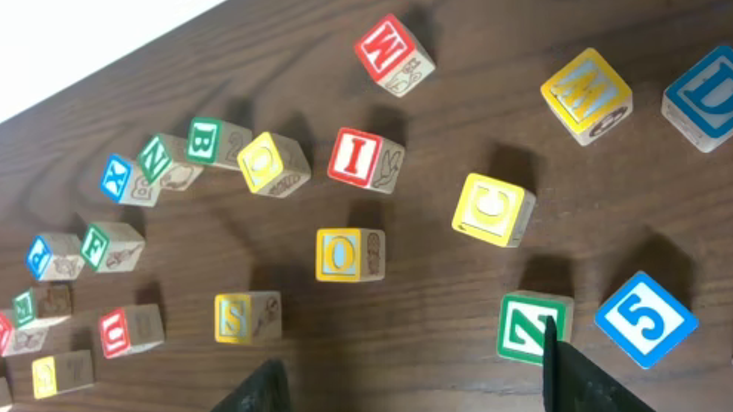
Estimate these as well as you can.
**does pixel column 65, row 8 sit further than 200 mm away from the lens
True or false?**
True

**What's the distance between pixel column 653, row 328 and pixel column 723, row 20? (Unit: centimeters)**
Straight line: 15.0 cm.

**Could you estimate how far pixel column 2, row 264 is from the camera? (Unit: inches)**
20.1 in from the camera.

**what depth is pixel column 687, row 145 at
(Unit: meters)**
Somewhere near 0.217 m.

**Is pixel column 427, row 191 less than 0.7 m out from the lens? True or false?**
True

